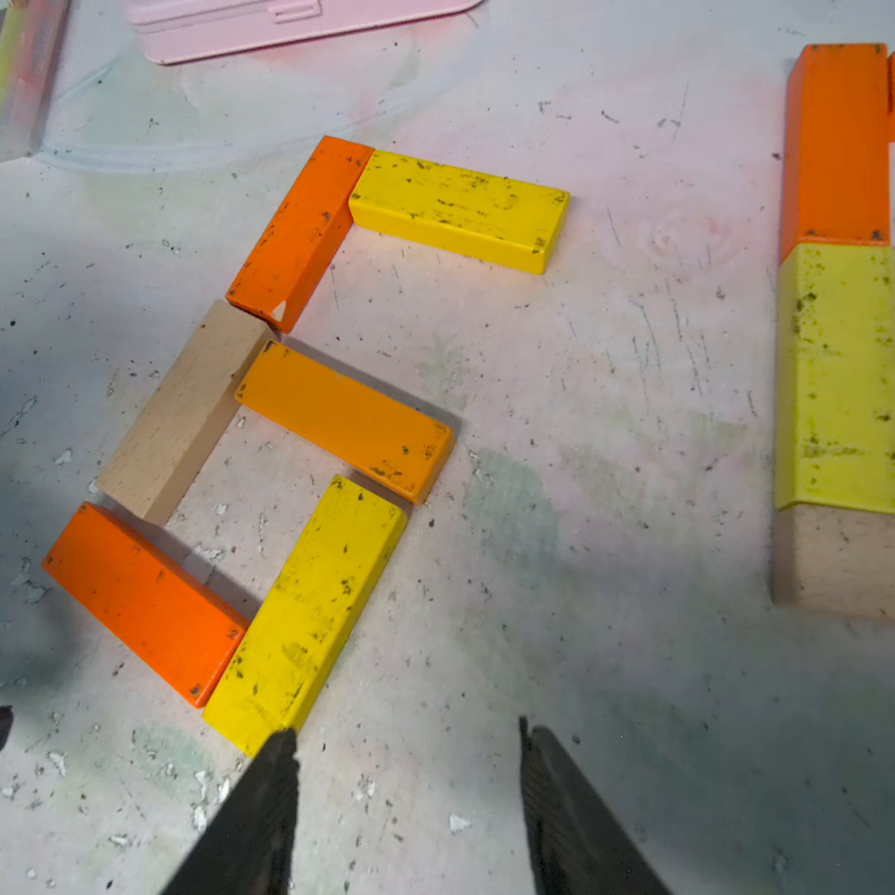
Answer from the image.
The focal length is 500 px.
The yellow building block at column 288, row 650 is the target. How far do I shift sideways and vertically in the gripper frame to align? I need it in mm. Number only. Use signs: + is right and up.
-38, -42
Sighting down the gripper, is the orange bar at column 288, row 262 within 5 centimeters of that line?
no
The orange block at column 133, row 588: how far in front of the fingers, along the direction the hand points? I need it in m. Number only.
0.087
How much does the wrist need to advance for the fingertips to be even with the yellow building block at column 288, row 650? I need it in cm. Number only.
6.5
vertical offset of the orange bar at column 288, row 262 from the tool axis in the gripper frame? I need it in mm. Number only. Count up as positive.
63
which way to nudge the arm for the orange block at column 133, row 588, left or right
left
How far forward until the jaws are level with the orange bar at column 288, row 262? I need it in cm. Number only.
17.0
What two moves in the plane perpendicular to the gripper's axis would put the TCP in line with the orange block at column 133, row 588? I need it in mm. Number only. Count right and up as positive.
-101, -36
